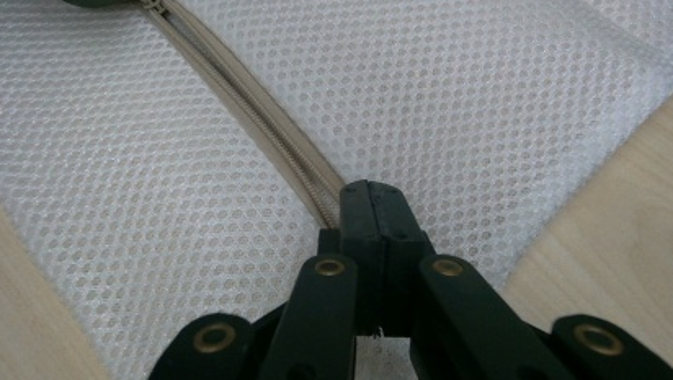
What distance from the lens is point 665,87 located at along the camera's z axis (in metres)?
0.124

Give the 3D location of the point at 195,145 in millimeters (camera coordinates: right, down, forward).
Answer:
(-47, -15, 119)

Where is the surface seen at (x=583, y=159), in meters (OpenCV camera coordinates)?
(0.082, -0.010, 0.117)

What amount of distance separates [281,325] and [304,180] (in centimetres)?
6.6

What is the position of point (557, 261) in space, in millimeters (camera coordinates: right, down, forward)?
(70, 23, 111)

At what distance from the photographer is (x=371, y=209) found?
0.273 ft

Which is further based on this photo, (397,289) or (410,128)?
(410,128)

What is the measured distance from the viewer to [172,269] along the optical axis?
109mm

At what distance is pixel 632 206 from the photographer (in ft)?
0.379

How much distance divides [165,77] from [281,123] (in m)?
0.046

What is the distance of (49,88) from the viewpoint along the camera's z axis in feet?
0.411

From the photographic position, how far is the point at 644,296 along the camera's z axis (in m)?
0.109

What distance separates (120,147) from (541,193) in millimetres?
140

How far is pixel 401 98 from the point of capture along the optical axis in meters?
0.122

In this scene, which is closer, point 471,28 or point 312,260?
point 312,260

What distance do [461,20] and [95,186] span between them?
140mm

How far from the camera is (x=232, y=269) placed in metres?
0.109

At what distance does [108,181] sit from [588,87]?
166mm

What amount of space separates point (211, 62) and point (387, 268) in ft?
0.329

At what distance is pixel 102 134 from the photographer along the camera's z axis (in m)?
0.121

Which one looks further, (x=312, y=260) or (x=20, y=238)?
(x=20, y=238)
